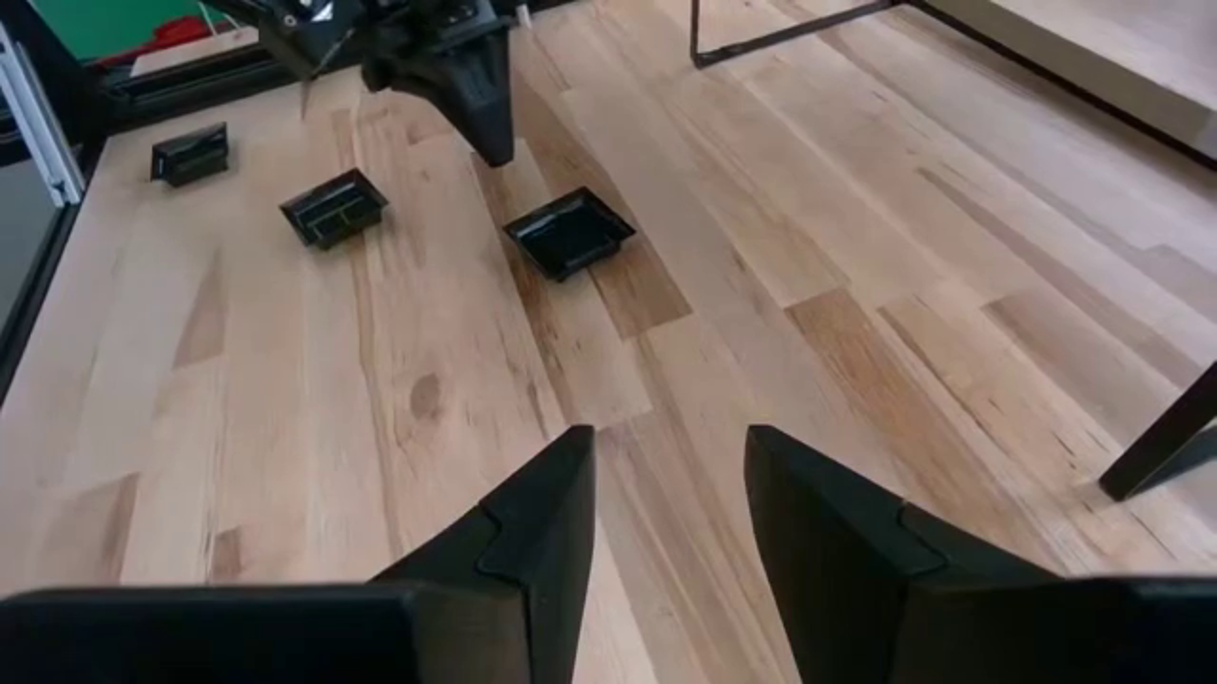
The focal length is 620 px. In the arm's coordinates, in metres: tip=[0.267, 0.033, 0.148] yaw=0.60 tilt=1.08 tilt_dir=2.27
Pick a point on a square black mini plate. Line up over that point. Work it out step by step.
Square black mini plate: at (573, 234)
Where the gripper would land: (730, 668)
Error right in the picture: about -0.069 m
Error up in the picture: about 0.243 m
Picture right, in the arm's axes = (cos(yaw), sin(yaw)) = (cos(0.60), sin(0.60)) = (0.825, 0.565)
Picture up, in the arm's axes = (-sin(yaw), cos(yaw)) = (-0.565, 0.825)
Move = error right * picture right + error up * picture up = -0.069 * (0.825, 0.565) + 0.243 * (-0.565, 0.825) = (-0.194, 0.161) m
Goal = tip + move = (0.267, 0.033) + (-0.194, 0.161) = (0.073, 0.194) m
Length of the move = sqrt((-0.194)^2 + 0.161^2) = 0.252 m
Lined up before moving (within 0.02 m)? 0.252 >= 0.02, so no
